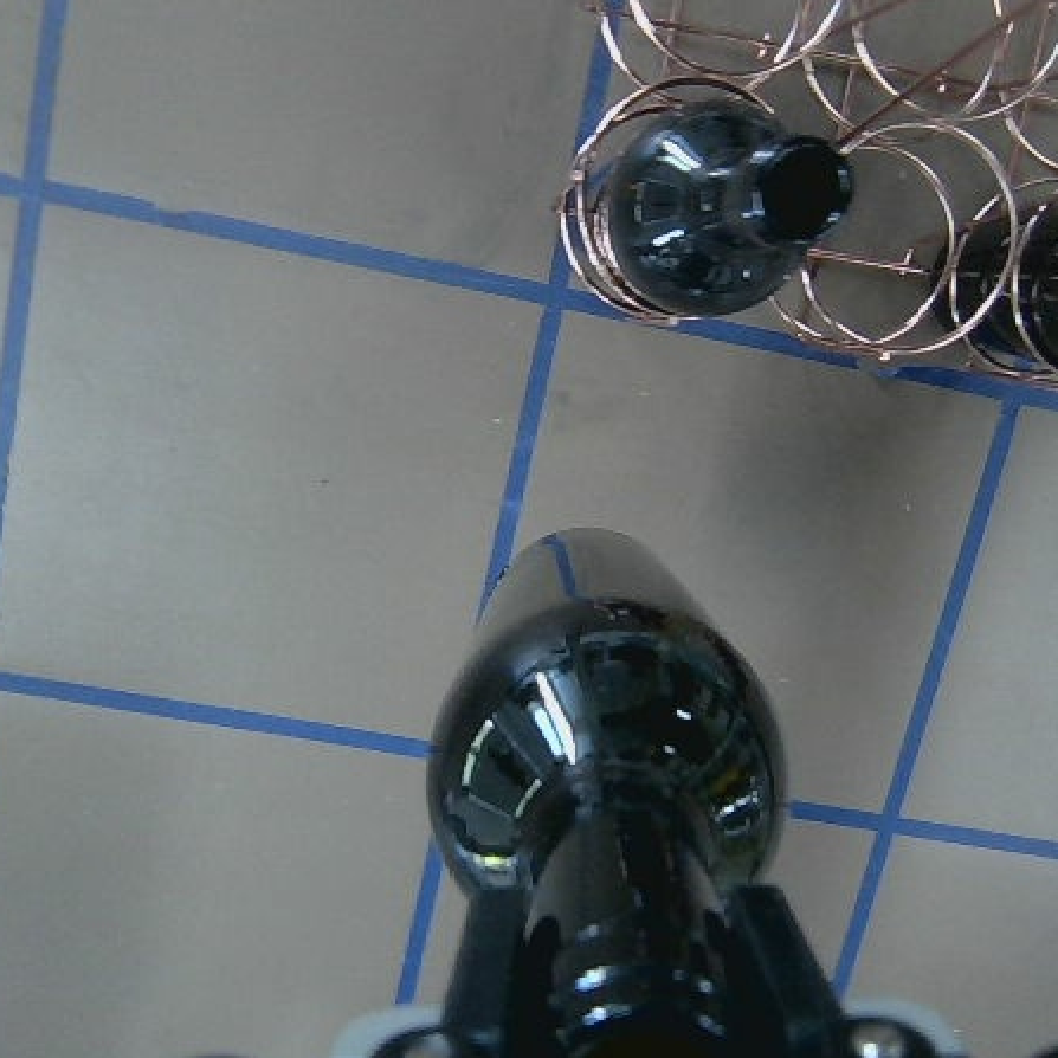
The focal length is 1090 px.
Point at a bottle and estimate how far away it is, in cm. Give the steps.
Pixel: (704, 259)
Endpoints: (645, 130), (787, 273)
Apparent span = √((787 − 645)² + (273 − 130)²) = 202 px
Real span ≈ 6.8 cm
Distance = focal length × real span ÷ apparent span = 1090 × 6.8 ÷ 202 = 36.7 cm
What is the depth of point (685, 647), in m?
0.210
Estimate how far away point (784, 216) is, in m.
0.278
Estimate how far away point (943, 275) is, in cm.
48.6
